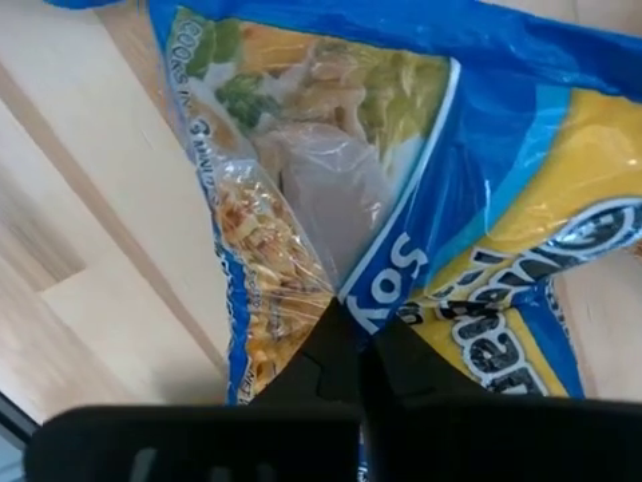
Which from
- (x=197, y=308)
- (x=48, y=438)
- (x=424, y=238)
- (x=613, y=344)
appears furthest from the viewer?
(x=613, y=344)

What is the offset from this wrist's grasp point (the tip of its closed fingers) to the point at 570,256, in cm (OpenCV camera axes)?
(5.7, -1.5, 0.2)

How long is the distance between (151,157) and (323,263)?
8.0 cm

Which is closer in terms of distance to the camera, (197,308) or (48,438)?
(48,438)

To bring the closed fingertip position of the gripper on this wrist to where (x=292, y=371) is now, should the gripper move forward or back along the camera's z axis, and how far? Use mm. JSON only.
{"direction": "back", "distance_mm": 43}

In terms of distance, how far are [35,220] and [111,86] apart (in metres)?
0.059

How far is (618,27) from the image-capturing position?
5.37 inches

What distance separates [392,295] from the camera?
10.0cm

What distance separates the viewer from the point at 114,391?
192 mm

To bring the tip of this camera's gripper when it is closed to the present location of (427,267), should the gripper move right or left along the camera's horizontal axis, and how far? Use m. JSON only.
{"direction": "right", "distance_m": 0.019}

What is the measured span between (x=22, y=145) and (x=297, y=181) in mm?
102

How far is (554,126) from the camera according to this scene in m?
0.107

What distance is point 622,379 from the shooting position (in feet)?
0.672

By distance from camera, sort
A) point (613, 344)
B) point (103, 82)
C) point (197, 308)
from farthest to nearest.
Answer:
point (613, 344) → point (197, 308) → point (103, 82)

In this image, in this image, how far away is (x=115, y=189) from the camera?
15.0 centimetres

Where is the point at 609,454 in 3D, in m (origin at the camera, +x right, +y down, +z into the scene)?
(0.023, 0.017, 0.035)

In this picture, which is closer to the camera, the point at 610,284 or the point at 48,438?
the point at 48,438

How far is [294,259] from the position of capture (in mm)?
107

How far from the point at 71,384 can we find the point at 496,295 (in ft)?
0.600

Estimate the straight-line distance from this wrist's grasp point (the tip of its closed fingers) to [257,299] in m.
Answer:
0.024

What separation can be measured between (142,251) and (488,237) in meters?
0.122

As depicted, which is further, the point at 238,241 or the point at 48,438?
the point at 238,241

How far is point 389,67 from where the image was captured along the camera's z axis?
0.107 meters

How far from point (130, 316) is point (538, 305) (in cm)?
14.9

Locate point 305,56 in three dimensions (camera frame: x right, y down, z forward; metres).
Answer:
(-0.004, -0.046, 0.109)

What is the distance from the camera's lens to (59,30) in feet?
0.415

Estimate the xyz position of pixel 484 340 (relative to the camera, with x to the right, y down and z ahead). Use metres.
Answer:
(0.042, 0.026, 0.112)
